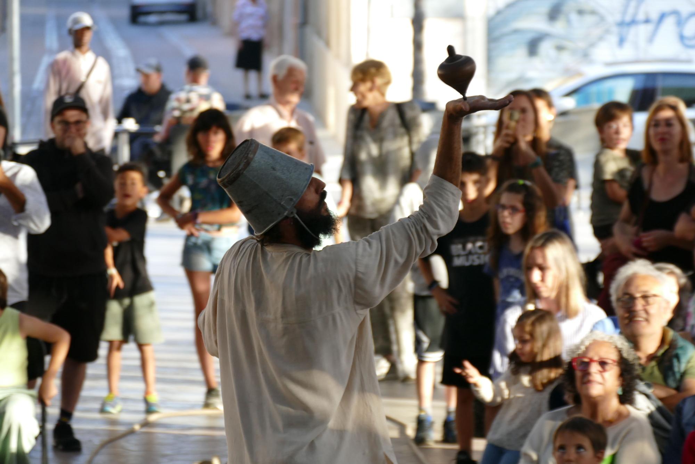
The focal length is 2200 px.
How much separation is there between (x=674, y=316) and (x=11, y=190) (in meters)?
3.39

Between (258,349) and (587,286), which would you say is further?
(587,286)

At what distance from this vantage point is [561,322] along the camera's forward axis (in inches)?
406

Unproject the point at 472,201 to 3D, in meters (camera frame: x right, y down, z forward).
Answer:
(0.67, -0.16, 11.84)

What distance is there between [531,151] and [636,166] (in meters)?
0.75

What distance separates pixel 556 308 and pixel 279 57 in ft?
17.1

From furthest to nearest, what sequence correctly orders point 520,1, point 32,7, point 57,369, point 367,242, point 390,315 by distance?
point 32,7 → point 520,1 → point 390,315 → point 57,369 → point 367,242

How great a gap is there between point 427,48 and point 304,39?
1285 centimetres

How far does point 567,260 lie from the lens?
10479 millimetres

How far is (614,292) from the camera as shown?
993 centimetres

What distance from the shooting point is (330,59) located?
3551 centimetres

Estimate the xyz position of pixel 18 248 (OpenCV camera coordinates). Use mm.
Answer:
(-1730, 84, 11596)

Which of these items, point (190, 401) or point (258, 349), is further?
point (190, 401)

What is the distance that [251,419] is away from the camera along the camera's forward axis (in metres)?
6.41

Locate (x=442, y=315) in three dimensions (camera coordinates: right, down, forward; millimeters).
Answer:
(551, 482, 12771)

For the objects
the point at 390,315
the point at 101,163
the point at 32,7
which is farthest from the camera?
the point at 32,7

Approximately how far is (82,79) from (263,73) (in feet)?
82.0

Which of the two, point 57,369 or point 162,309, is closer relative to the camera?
point 57,369

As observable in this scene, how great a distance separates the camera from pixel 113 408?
13.2m

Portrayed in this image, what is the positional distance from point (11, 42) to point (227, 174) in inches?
905

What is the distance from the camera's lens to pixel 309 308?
6128 mm

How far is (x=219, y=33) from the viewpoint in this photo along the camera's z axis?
61.6 m

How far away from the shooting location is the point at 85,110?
40.2 ft
